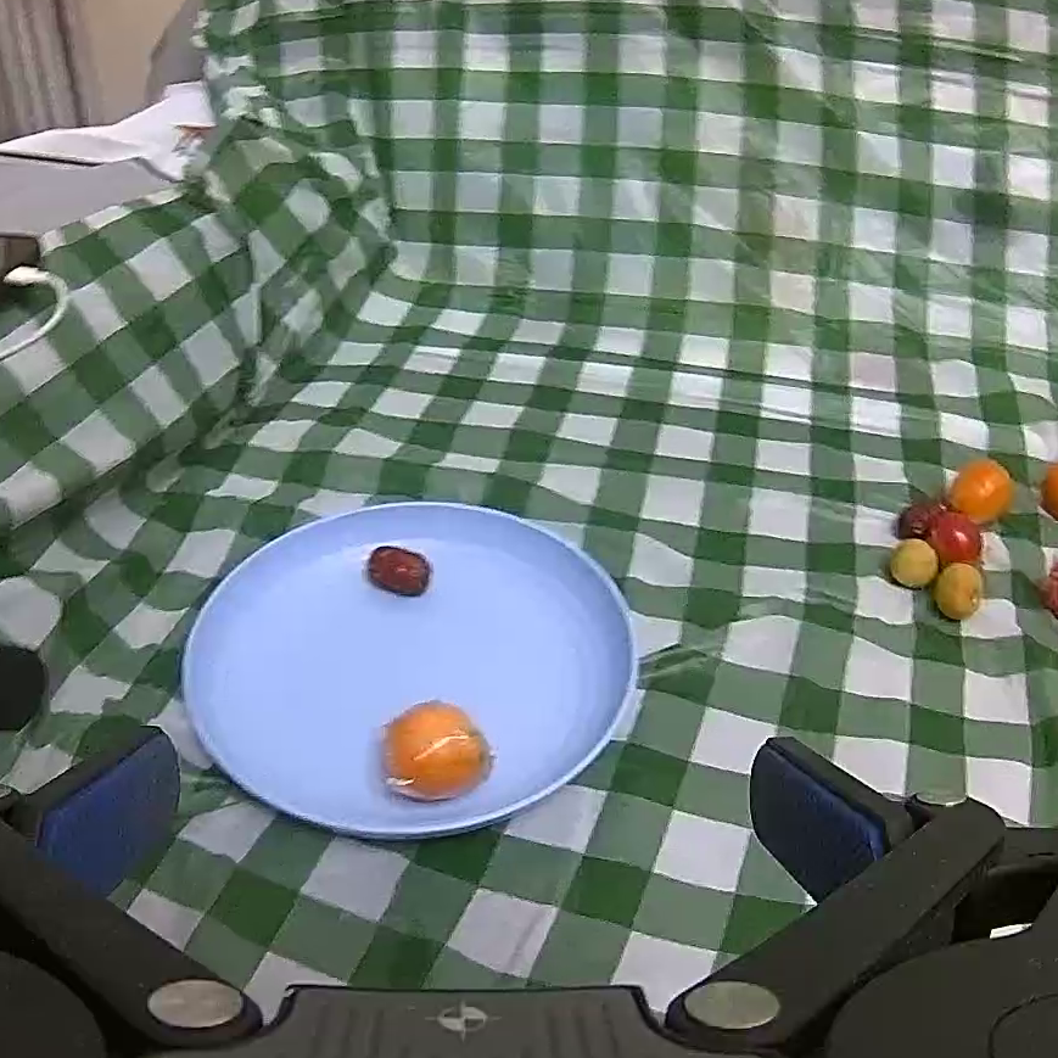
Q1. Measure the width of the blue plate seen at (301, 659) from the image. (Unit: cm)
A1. Around 19.5 centimeters

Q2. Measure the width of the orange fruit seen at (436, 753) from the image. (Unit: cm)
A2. Around 3.8 centimeters

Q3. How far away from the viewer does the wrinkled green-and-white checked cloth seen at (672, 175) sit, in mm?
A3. Around 626 millimeters

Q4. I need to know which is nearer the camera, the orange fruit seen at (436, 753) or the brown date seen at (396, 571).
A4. The orange fruit

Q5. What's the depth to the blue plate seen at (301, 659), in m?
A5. Around 0.410 meters

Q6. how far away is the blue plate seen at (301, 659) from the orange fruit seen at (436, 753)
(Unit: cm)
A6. Around 10.1 centimeters

